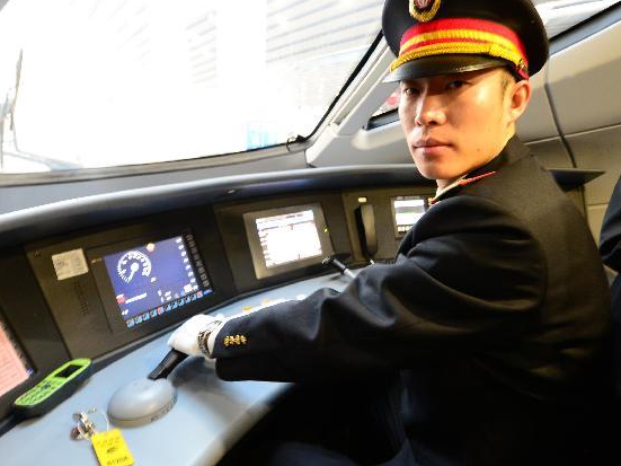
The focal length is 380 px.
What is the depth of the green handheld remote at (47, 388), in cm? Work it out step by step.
Endpoints: (16, 417), (91, 359)
Real size ≈ 22.2 cm
Size in pixels = sqrt((91 - 16)^2 + (417 - 359)^2) = 95 px
Distance = focal length * real size / size in pixels = 380 * 22.2 / 95 = 88.8 cm
